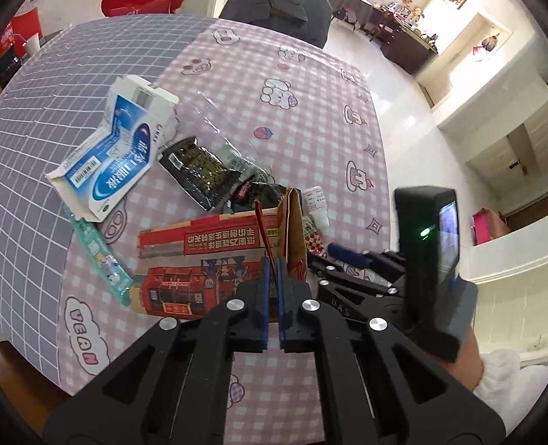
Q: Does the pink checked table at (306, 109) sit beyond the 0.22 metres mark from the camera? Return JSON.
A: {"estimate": true}
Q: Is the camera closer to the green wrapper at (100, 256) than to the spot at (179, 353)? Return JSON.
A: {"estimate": false}
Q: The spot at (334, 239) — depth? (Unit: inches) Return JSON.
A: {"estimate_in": 10.7}
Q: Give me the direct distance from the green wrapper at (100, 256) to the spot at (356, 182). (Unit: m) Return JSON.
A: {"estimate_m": 0.358}
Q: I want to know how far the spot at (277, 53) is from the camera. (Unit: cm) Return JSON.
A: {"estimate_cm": 36.7}
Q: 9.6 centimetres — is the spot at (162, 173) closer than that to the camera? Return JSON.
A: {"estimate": false}
